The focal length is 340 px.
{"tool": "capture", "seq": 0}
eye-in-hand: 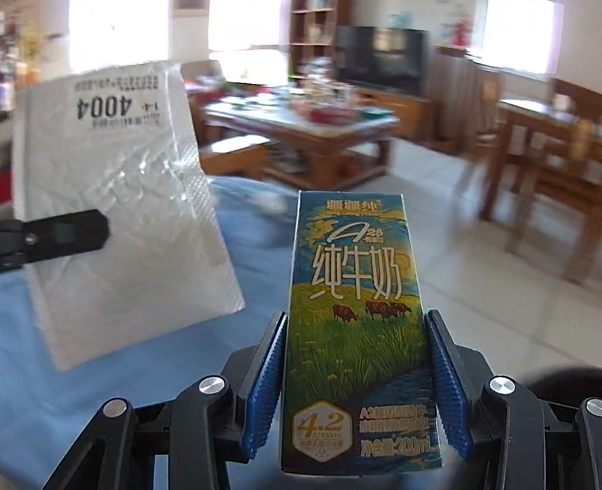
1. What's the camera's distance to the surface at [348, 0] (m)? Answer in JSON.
{"answer_m": 3.60}
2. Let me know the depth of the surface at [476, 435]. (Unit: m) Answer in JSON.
{"answer_m": 0.06}
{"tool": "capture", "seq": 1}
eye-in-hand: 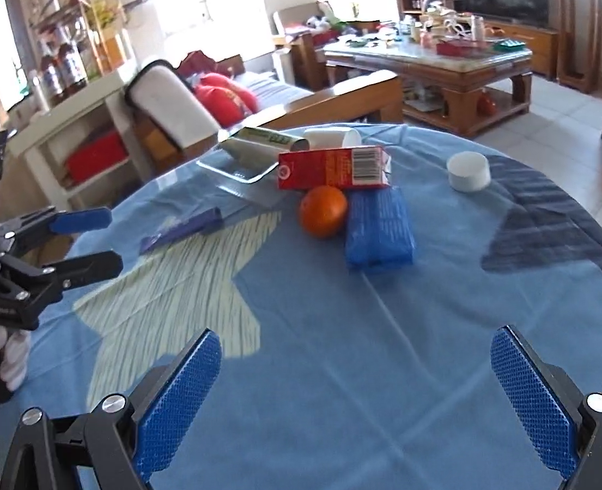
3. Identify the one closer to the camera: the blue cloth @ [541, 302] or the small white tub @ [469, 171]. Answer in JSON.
{"answer": "blue cloth"}
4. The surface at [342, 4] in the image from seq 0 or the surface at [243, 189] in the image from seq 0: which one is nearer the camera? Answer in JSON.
{"answer": "surface at [243, 189] in the image from seq 0"}
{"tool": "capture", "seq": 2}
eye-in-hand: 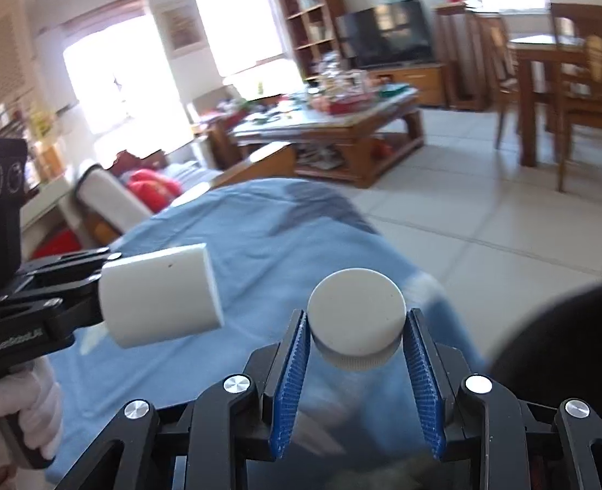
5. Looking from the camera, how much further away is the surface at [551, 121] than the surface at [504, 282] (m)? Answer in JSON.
{"answer_m": 0.78}
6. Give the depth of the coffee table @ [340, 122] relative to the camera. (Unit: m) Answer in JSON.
{"answer_m": 1.98}
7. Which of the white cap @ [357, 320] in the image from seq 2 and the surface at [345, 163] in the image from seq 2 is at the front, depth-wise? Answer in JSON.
{"answer": "white cap @ [357, 320] in the image from seq 2"}
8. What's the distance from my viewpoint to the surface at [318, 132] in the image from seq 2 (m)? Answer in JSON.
{"answer_m": 2.13}
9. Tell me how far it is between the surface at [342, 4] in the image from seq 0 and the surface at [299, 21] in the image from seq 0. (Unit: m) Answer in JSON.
{"answer_m": 0.72}
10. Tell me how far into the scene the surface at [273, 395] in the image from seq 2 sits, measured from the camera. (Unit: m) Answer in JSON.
{"answer_m": 0.08}
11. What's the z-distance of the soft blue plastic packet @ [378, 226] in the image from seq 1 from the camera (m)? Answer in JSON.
{"answer_m": 0.22}
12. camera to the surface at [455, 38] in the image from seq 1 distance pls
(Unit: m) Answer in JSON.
{"answer_m": 1.65}
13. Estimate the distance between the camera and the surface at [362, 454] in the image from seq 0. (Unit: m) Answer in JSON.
{"answer_m": 0.08}
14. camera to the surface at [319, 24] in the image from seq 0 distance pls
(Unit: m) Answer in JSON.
{"answer_m": 3.86}
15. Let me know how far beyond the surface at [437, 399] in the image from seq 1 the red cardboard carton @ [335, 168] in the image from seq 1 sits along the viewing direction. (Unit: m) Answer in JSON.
{"answer_m": 0.11}
